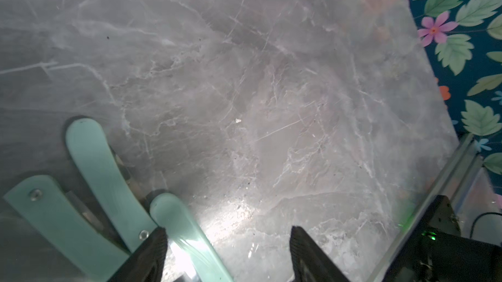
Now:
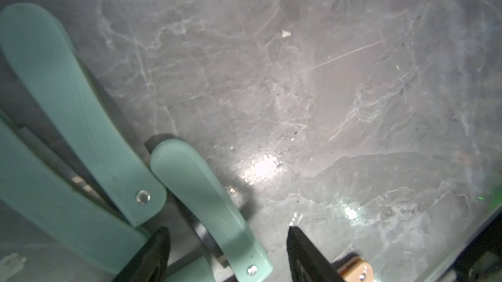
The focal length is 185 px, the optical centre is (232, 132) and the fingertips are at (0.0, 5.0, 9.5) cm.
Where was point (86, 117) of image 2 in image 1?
[112, 182]
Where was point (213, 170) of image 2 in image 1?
[192, 213]
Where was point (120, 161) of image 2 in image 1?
[131, 210]
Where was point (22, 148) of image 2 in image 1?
[69, 205]
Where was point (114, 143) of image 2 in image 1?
[128, 198]
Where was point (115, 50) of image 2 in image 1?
[131, 138]
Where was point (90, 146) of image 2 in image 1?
[113, 201]
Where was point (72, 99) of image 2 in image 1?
[105, 171]
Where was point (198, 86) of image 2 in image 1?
[182, 157]
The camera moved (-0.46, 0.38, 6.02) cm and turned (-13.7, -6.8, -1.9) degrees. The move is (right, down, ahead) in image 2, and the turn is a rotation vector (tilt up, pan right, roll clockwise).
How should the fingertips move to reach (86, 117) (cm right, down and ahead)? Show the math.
Match in image 1: (112, 182)
Lens distortion: small
With the camera's turn undone = (112, 182) rotated by (13.7, 6.8, 1.9) degrees = (143, 132)
Disparity in x = 143 - 86 = 57 px
Pixels from centre = 143 - 232 = -89 px
Depth = (focal length × move right - pixels from centre × move ahead) / disparity = (185 × (-0.46) - (-89) × 6.02) / 57 = (-85.1 - (-535.78)) / 57 = 450.68 / 57 = 7.9 cm
Right of the camera = (x - centre x) × depth / focal length = (86 - 232) × 7.9 / 185 = -6.2 cm
Down from the camera = (y - centre y) × depth / focal length = (117 - 132) × 7.9 / 185 = -0.6 cm
From the fingertips = (right, down, depth) - fingertips = (-6.2, -0.6, 7.9) - (0.0, 5.0, 9.5) = (-6.2, -5.6, -1.6) cm
Between the fingers? no
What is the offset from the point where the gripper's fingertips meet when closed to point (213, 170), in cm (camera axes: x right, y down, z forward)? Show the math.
Match in image 1: (192, 213)
Lens distortion: small
With the camera's turn undone = (192, 213) rotated by (13.7, 6.8, 1.9) degrees = (215, 163)
Disparity in y = 163 - 170 = -7 px, too small to triangulate
Estimated depth ≈ 10.5 cm
Right of the camera = (x - centre x) × depth / focal length = (213 - 232) × 10.5 / 185 = -1.1 cm
Down from the camera = (y - centre y) × depth / focal length = (170 - 132) × 10.5 / 185 = 2.2 cm
From the fingertips = (right, down, depth) - fingertips = (-1.1, 2.2, 10.5) - (0.0, 5.0, 9.5) = (-1.1, -2.8, 1.0) cm
Between the fingers? no
